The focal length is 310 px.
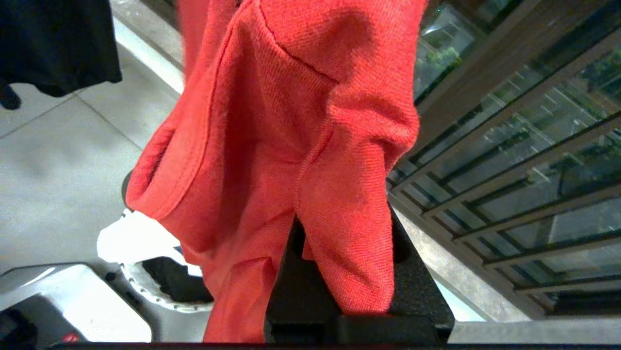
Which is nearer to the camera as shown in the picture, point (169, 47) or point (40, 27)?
point (40, 27)

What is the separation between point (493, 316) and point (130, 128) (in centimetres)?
132.7

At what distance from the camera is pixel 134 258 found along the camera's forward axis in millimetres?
717

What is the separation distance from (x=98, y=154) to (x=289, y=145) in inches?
46.49

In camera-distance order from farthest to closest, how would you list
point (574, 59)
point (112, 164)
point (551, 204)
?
point (112, 164)
point (551, 204)
point (574, 59)

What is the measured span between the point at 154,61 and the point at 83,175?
44.8 centimetres

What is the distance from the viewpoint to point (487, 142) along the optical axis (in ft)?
2.411

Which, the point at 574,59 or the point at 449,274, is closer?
the point at 574,59

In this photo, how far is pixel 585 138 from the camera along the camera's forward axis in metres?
0.602

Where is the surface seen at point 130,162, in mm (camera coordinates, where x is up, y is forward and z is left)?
(41, 1060, 614)

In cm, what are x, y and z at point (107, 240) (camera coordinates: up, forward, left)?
(-14.8, 69.9, 45.8)

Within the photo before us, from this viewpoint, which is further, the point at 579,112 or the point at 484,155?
the point at 484,155

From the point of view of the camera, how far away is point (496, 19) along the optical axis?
54.0 centimetres

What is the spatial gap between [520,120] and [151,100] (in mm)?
1163

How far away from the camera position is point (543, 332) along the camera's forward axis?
924 millimetres

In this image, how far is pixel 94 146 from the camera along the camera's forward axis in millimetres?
1055

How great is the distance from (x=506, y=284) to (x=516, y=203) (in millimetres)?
288

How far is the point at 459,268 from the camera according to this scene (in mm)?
954

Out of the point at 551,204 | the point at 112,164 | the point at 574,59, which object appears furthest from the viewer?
the point at 112,164

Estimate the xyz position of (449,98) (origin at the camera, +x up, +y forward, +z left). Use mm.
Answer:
(170, 703, -306)

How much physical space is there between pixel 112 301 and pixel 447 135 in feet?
2.972

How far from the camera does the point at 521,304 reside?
3.088ft

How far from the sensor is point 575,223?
0.759 meters
